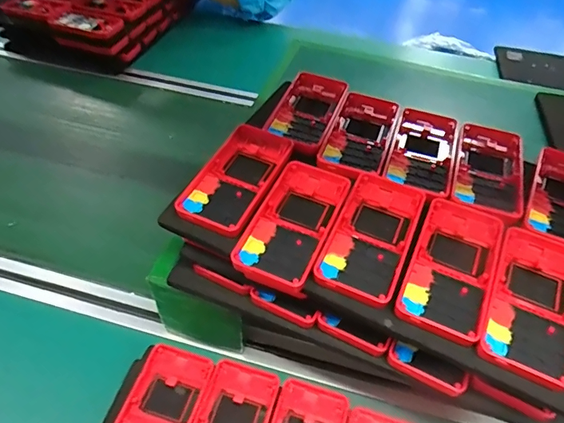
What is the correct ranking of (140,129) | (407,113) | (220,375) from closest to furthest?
(220,375) → (407,113) → (140,129)

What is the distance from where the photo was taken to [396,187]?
419 mm

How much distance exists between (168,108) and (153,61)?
230mm

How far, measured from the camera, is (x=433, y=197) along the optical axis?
0.398 m

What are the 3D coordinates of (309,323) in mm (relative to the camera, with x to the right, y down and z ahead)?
(23, 94, 376)

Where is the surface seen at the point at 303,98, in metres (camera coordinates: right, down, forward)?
(0.026, -0.132, 0.525)

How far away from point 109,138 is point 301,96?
14.04 inches

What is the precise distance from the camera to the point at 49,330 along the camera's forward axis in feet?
1.687

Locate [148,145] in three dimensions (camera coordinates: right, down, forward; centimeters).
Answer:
(-23.0, -11.4, 77.8)

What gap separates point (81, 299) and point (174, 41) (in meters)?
0.698

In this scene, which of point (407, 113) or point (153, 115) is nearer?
point (407, 113)

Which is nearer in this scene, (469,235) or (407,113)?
(469,235)

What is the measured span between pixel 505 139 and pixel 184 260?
1.149 feet

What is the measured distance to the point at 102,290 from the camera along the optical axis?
1.735 ft

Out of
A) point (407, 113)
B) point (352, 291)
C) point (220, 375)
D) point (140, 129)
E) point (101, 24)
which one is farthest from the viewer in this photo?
point (101, 24)

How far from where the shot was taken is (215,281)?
394 mm

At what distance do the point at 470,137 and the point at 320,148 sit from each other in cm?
16.7

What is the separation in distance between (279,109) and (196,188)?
141 mm

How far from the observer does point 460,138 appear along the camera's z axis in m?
0.472

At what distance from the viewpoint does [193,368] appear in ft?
1.379

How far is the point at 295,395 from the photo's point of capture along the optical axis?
411mm

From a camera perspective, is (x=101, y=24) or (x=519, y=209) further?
(x=101, y=24)

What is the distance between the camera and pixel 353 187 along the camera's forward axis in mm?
406
